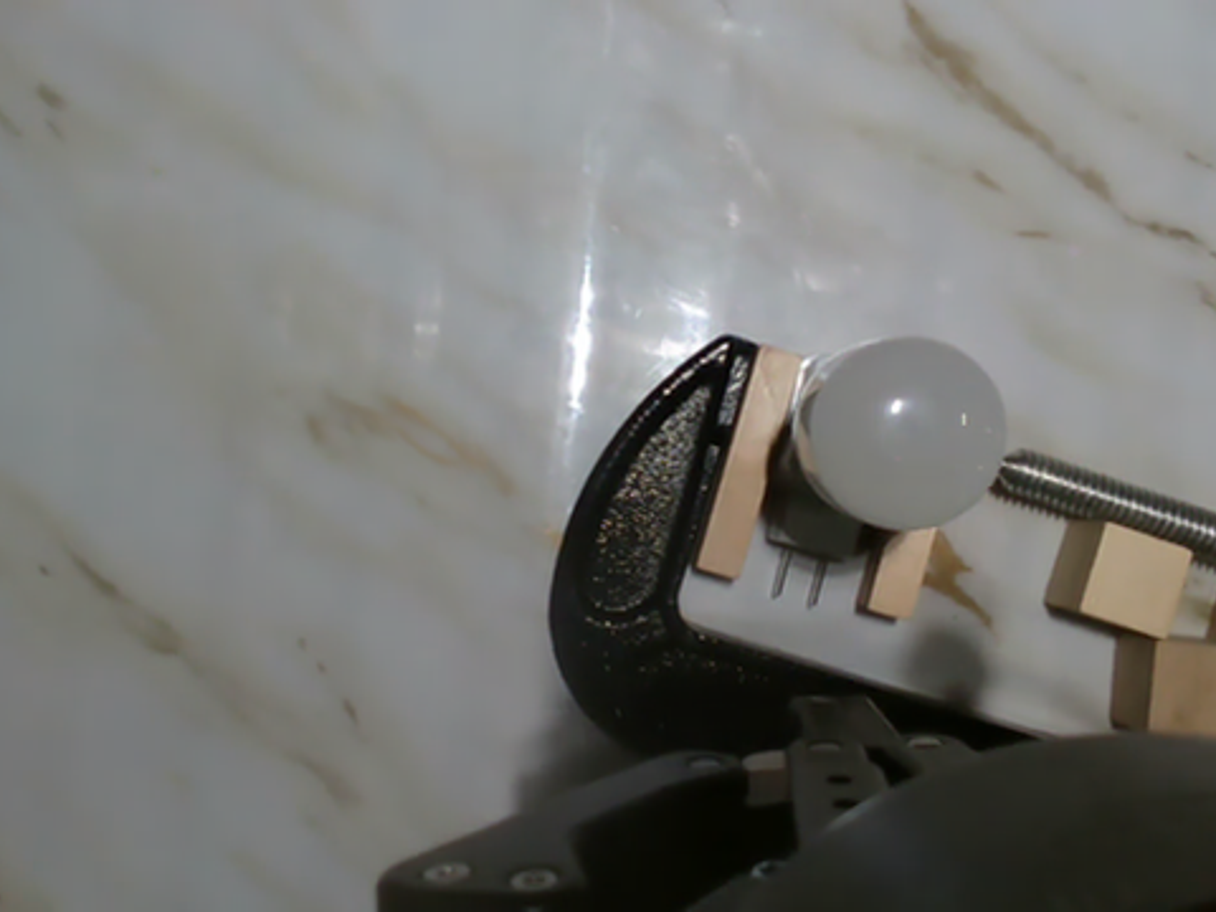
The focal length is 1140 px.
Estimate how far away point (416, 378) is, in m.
0.387
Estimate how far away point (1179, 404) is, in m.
0.393
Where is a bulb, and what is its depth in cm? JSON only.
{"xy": [900, 414], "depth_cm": 28.0}
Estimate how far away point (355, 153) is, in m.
0.390
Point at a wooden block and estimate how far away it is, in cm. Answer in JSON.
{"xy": [1118, 573], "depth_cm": 36.3}
